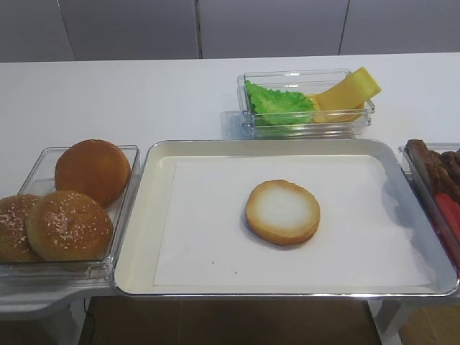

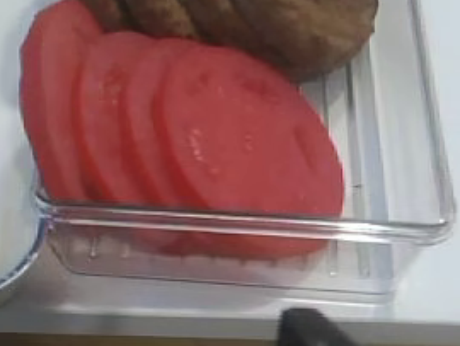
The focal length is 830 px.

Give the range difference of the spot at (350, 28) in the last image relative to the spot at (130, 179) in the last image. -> 7cm.
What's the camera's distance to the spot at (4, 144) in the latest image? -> 33cm.
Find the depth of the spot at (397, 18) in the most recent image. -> 37cm.
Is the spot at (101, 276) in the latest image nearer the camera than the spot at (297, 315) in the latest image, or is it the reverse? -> The spot at (297, 315) in the latest image.
